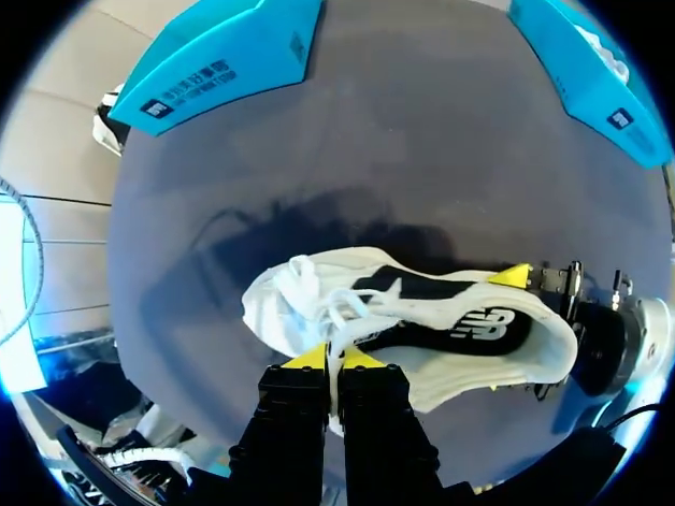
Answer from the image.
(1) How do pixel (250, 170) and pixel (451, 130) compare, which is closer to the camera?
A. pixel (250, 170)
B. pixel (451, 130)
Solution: B
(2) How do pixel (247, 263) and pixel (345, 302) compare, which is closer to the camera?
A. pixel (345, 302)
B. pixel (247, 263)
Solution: A
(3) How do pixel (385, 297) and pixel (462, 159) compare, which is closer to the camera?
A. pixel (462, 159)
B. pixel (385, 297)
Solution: B
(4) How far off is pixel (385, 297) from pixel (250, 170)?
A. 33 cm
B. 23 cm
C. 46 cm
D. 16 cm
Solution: B
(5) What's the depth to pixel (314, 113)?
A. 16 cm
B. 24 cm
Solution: B
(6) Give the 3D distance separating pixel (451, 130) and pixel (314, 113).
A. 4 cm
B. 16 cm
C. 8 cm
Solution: B
